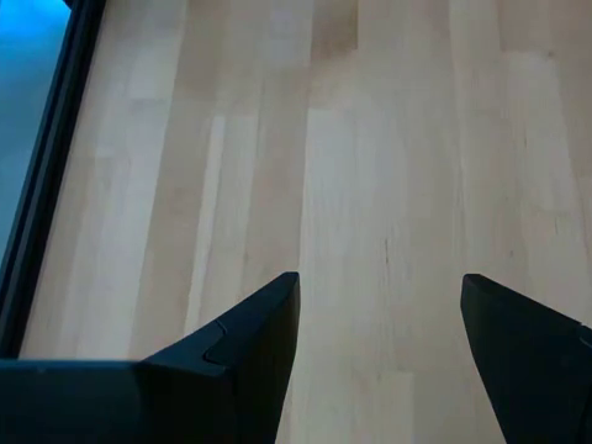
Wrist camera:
Q: What depth would a depth sensor at the camera report for the point at 530,327, in millimetres?
A: Roughly 69 mm.
Q: How far does the point at 190,341 lie from the point of view of this shot, in millimetres?
A: Roughly 70 mm.
Q: I want the one farther from the camera, the point at 289,324 or the point at 149,138.
A: The point at 149,138.
Q: Looking at this photo, what's the depth of the point at 78,135, in millimetres?
A: Roughly 422 mm.
Q: If I'm looking through this camera, how far away is the point at 125,146, in millimetres?
A: Roughly 408 mm.
Q: Is the point at 285,111 in excess of 790 mm from the lens?
A: No.
